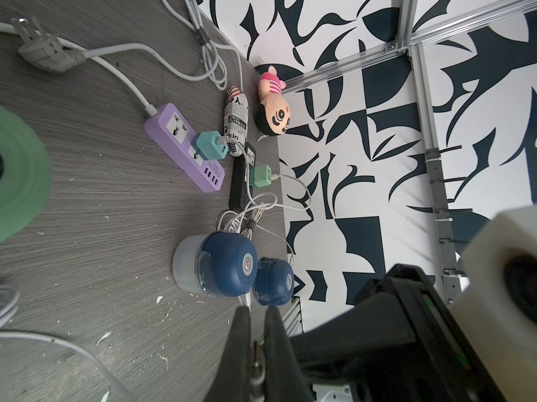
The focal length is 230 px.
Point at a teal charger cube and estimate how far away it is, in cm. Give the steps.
Location: (208, 144)
Opposite edges: (202, 132), (217, 159)
Apparent size = √((217 - 202)² + (159 - 132)²) = 31 px
Actual size ≈ 4.7 cm
Distance from the camera = focal length × actual size / apparent size = 230 × 4.7 / 31 = 34.9 cm
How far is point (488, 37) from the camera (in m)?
0.612
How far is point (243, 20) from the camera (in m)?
0.574
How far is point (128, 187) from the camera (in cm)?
29.6
